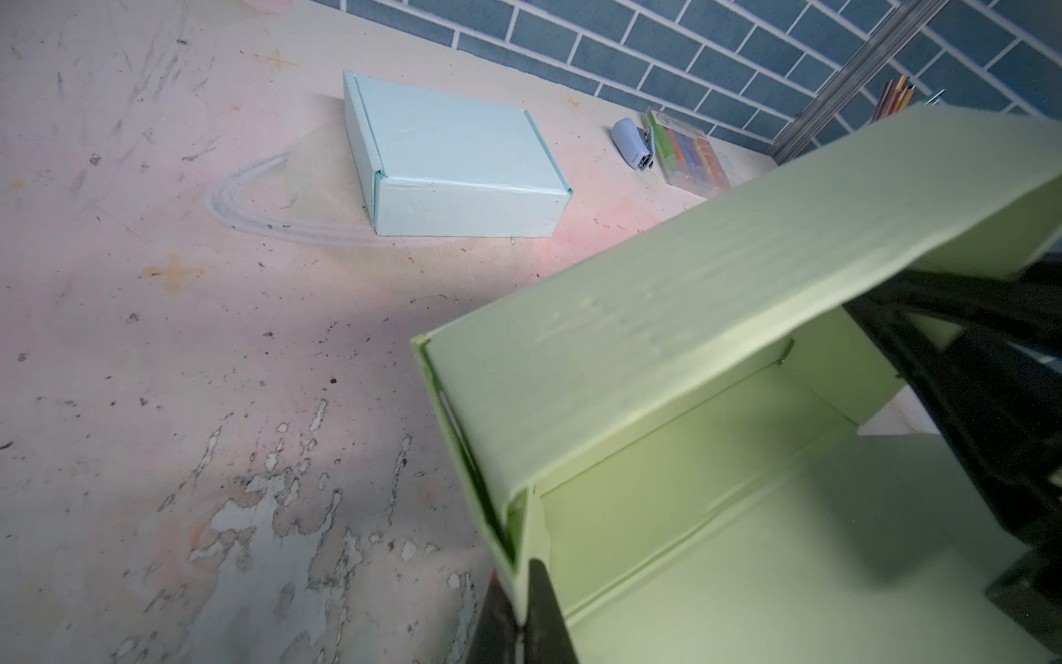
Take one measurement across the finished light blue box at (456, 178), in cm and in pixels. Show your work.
True size ≈ 11.1 cm
Edges: (456, 235), (458, 96)
Size in the image = sqrt((458 - 456)^2 + (235 - 96)^2) = 139 px
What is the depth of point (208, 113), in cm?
26.0
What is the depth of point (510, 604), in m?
0.075
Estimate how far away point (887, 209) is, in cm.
7.8
